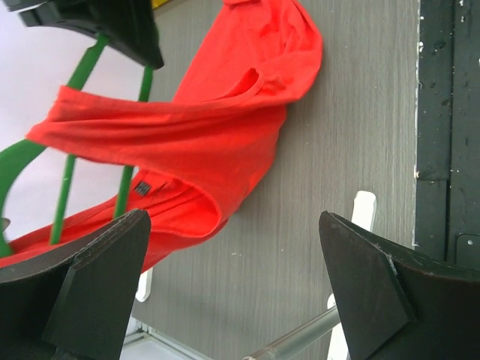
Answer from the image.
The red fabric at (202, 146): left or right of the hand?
left
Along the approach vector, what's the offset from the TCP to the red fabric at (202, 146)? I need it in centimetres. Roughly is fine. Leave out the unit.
18
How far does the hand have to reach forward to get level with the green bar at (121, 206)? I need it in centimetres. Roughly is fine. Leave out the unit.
10
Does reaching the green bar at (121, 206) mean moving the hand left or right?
left
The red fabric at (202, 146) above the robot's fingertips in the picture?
yes
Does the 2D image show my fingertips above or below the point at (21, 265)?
above
